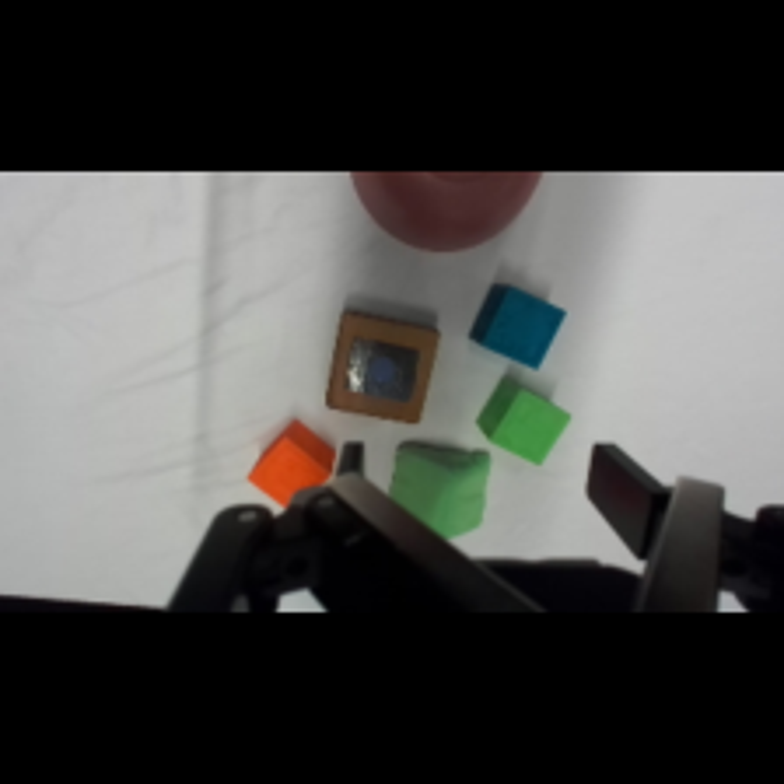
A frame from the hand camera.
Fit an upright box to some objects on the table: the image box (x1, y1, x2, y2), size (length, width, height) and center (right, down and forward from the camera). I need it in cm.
1. blue cube: [472, 284, 567, 371], [6.4, 5.7, 4.3], [11.1, -6.2, 38.9] cm
2. bright green cube: [480, 378, 570, 466], [6.4, 5.6, 5.2], [12.1, 2.5, 40.6] cm
3. bright green cube: [388, 444, 490, 539], [9.9, 8.6, 4.2], [4.9, 10.0, 42.5] cm

